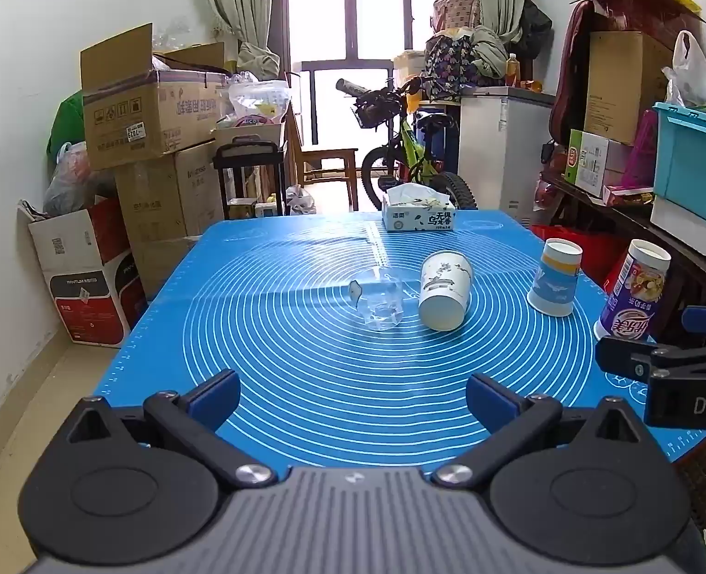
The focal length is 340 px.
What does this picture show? It shows a gripper in front of a blue-covered table with cups and a tissue box on it, in a cluttered room with boxes and a bicycle.
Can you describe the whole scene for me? A robot gripper with two open fingers faces a table covered by a blue mat, where several cups and a tissue box are placed. Cardboard boxes are stacked on the left, and more boxes and bags crowd the right side. A bicycle stands near a bright window at the back of the room.
What's the camera depth reading for the bicycle at x=401, y=148? I need it in cm. Leave out the unit. 153
nearer the camera? the spot at pixel x=341, y=111 or the blue mat at x=309, y=360 blue mat at x=309, y=360
Depth reading at the blue-and-white paper cup at x=556, y=278? I need it in cm. Leave out the unit. 36
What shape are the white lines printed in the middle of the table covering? Concentric circles
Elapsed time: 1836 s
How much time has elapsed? The elapsed time is 1836 seconds.
